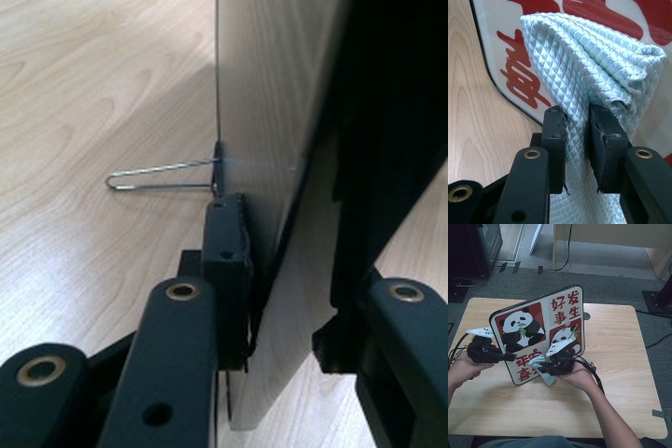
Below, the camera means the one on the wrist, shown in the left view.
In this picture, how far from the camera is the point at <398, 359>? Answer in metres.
It's about 0.064 metres away.
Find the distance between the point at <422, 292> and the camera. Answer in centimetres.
About 7.6 centimetres.
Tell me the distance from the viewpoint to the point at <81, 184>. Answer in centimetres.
Approximately 25.0 centimetres.
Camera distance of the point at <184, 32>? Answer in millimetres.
Roughly 371 millimetres from the viewpoint.
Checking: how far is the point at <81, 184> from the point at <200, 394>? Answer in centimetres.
It's about 22.0 centimetres.
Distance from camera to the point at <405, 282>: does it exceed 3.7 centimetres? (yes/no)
yes
